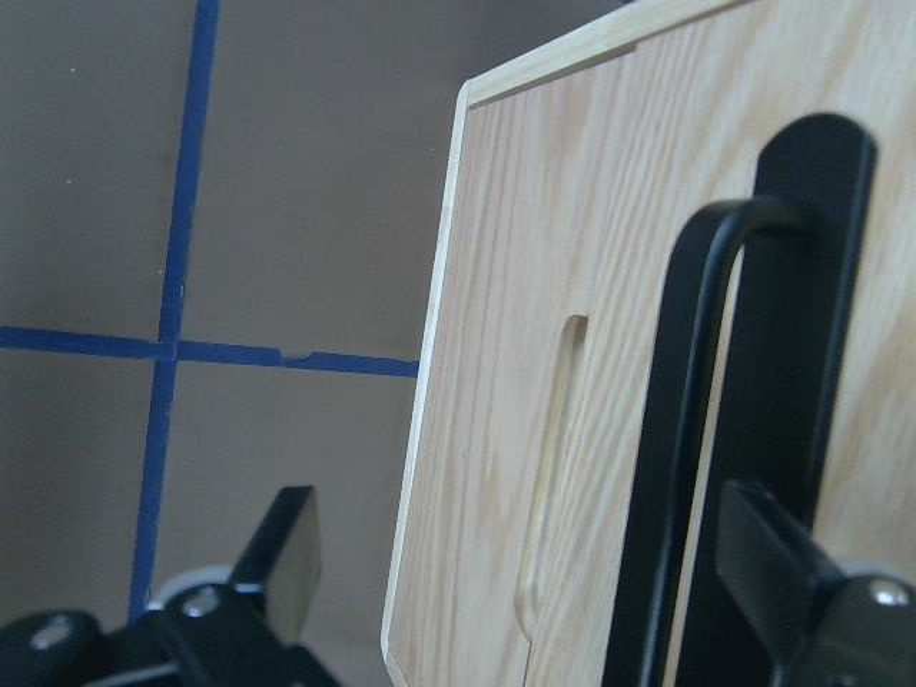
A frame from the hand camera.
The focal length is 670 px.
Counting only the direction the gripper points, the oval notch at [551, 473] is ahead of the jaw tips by 9 centimetres.
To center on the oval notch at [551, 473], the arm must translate right.
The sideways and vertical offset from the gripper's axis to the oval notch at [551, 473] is 2 centimetres right and 3 centimetres down.
